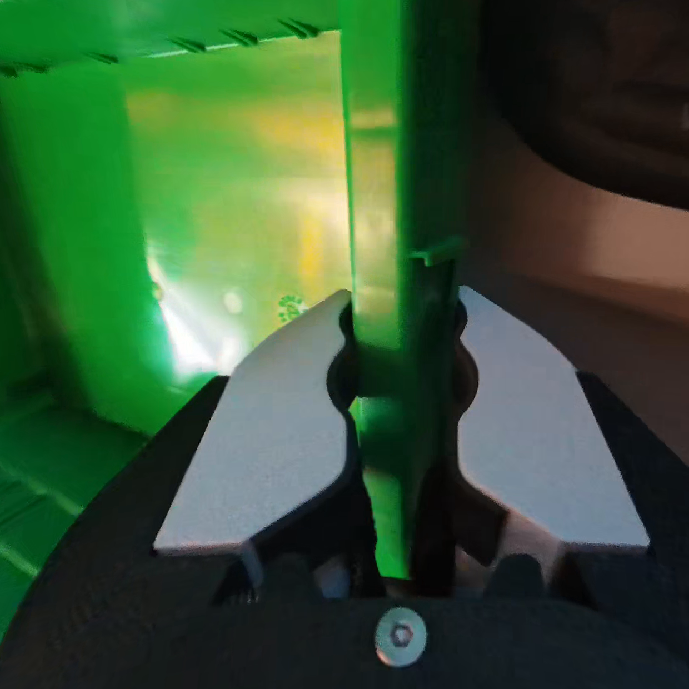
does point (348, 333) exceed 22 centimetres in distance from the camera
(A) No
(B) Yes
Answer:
(A) No
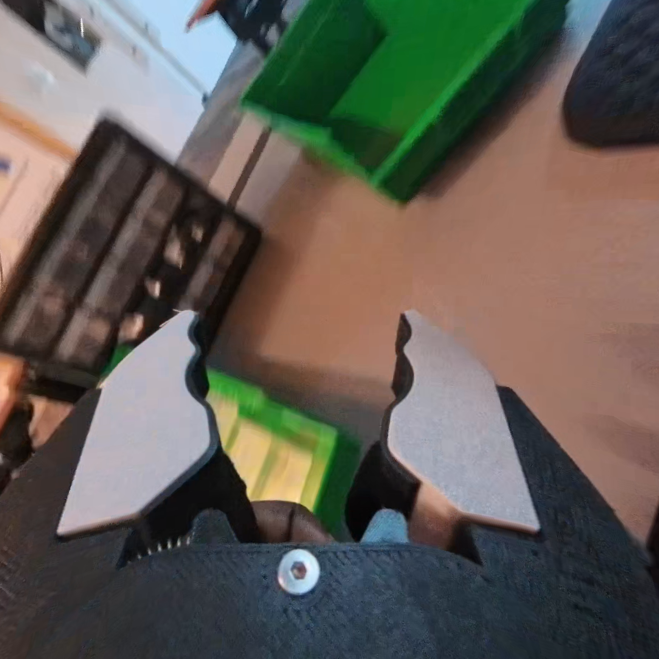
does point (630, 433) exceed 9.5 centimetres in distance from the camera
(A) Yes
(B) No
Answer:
(A) Yes
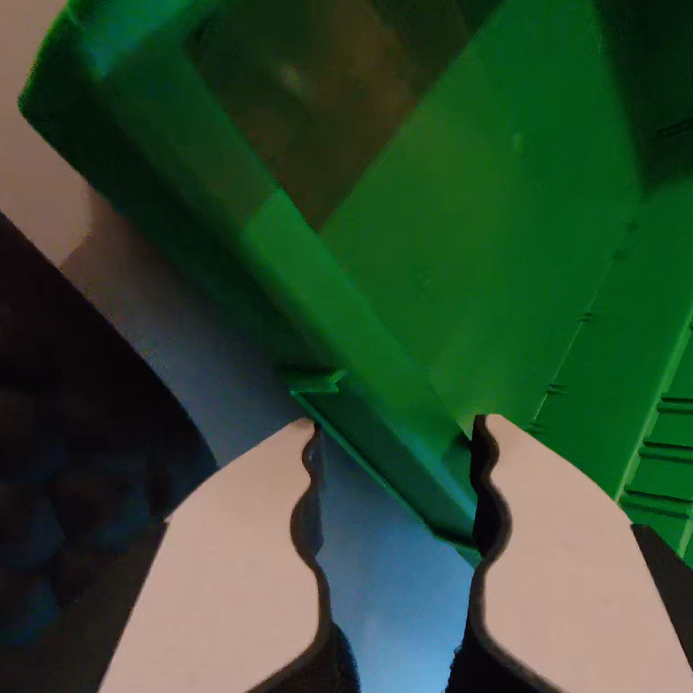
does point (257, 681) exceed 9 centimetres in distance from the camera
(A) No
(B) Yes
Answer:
(A) No
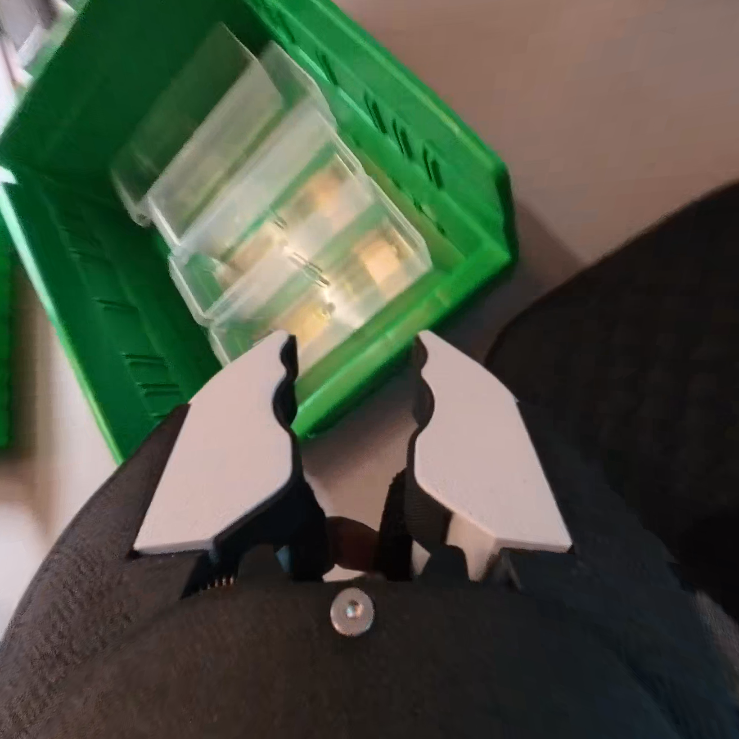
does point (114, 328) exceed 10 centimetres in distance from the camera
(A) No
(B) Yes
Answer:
(B) Yes
